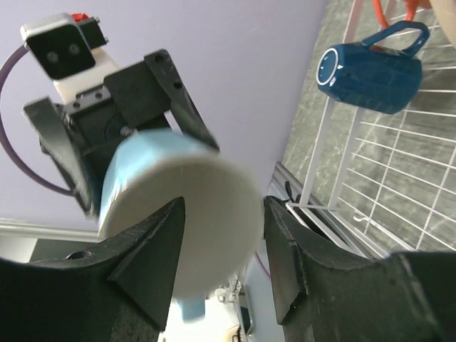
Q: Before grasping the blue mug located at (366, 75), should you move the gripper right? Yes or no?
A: yes
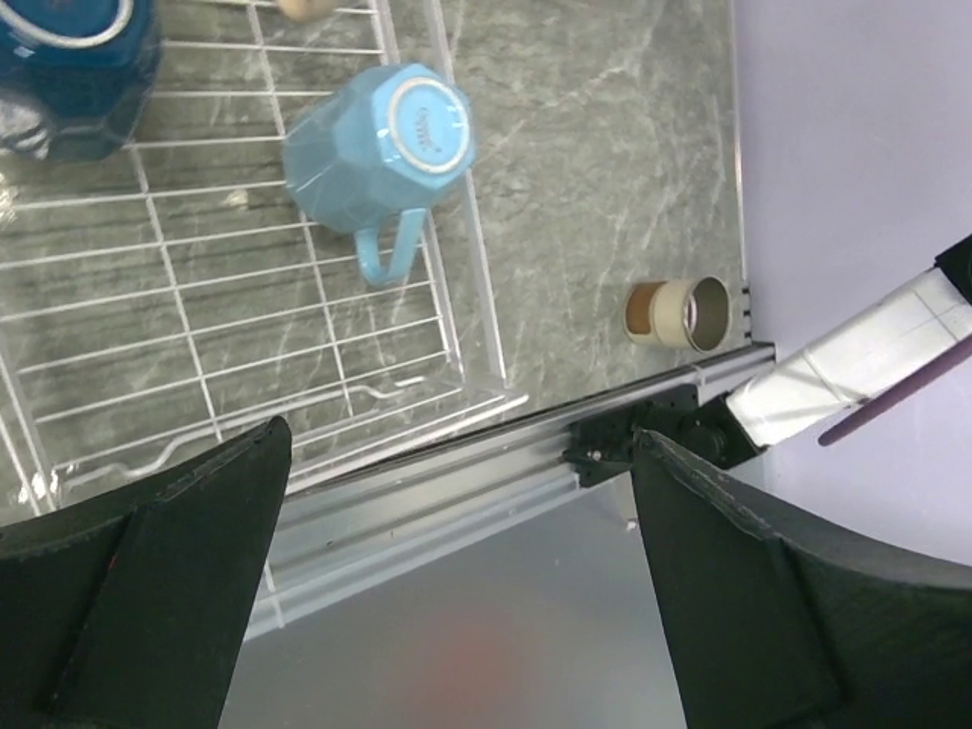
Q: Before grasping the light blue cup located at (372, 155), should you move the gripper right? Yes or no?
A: no
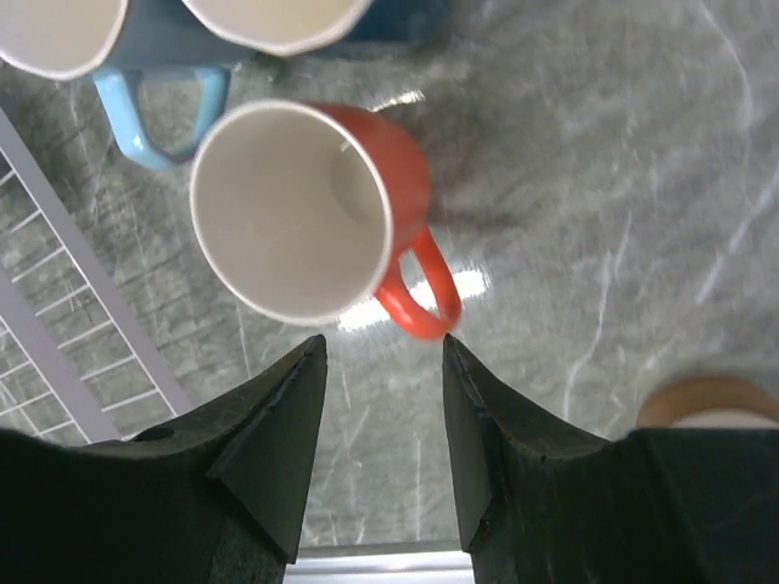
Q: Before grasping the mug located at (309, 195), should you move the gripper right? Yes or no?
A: no
